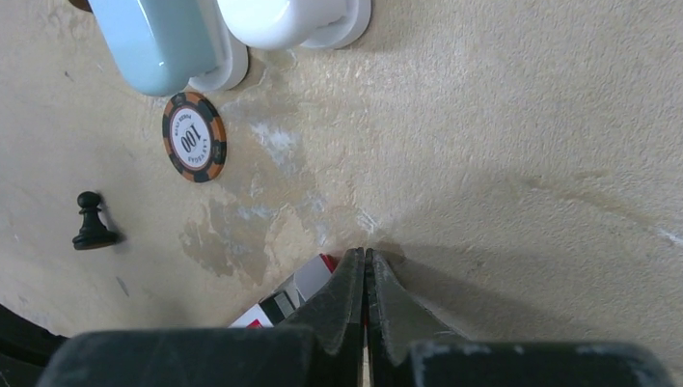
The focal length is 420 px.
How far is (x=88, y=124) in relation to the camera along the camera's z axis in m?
0.241

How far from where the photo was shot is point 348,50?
13.8 centimetres

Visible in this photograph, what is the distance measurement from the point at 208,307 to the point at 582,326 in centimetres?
17.3

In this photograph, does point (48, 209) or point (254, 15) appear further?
point (48, 209)

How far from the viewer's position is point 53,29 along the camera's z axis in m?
0.238

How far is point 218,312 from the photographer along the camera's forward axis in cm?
21.3

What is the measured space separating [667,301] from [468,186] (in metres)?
0.059

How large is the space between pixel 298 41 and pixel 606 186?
8.9 cm

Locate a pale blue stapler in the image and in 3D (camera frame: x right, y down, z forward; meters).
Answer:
(145, 23), at (-0.059, -0.051, 0.131)

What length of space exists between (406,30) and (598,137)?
6.2 cm

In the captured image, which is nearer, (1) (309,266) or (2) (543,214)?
(2) (543,214)

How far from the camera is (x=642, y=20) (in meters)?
0.092

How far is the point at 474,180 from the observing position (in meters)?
0.123

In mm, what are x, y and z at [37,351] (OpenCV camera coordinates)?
(-126, 66, 179)

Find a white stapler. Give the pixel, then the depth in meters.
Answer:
(286,4), 0.103 meters

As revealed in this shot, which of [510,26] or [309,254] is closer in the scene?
[510,26]

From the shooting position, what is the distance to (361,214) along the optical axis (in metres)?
0.149

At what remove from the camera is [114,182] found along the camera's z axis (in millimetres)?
240

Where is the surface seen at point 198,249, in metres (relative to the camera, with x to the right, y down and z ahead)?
(-0.070, 0.028, 0.211)
